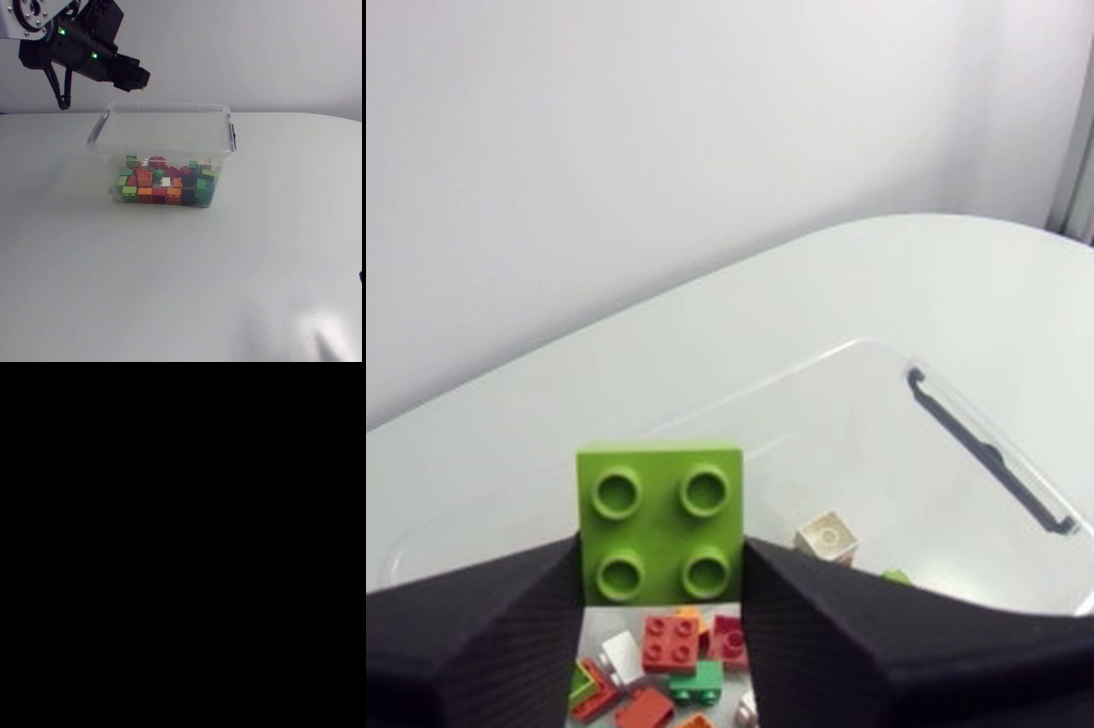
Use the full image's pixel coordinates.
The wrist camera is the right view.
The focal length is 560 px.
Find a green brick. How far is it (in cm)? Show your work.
Position in the image: (663, 522)
Edges: (579, 523), (742, 523)
Size in the image = 742 - 579 = 163 px
True size ~ 3.1 cm
Distance from the camera = focal length * true size / size in the image = 560 * 3.1 / 163 = 10.7 cm
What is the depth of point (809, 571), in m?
0.080
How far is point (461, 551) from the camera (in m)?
0.232
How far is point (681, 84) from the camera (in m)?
0.488
